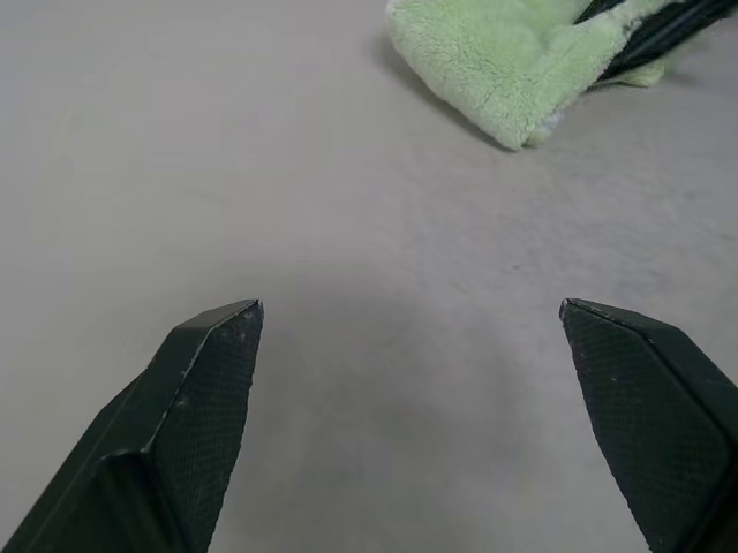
Q1. Now find how far the towel near <507, 58> is from the surface at <503, 247>. Answer in m.
A1. 0.082

Q2. Tell me the distance from the camera to the towel near <507, 58>. Answer in m.
A2. 0.192

Q3. I need to know which is nearer the camera, the surface at <521, 265> or the surface at <642, 371>.
A3. surface at <642, 371>

Q4. Estimate how far the surface at <521, 265> lies from the surface at <200, 378> in the physical scene. Answer in m.
A4. 0.138

Q5. Estimate how far from the lens the surface at <200, 378> is. Answer in m.
A5. 0.069

Q6. How distant is the surface at <642, 371> from the surface at <521, 59>, in m?
A6. 0.163

Q7. So is the surface at <326, 480> further from the camera than 0.07 m, would you say? True or false?
A7. true

Q8. From the surface at <326, 480>, how far is the surface at <393, 275>, in m?
A8. 0.075

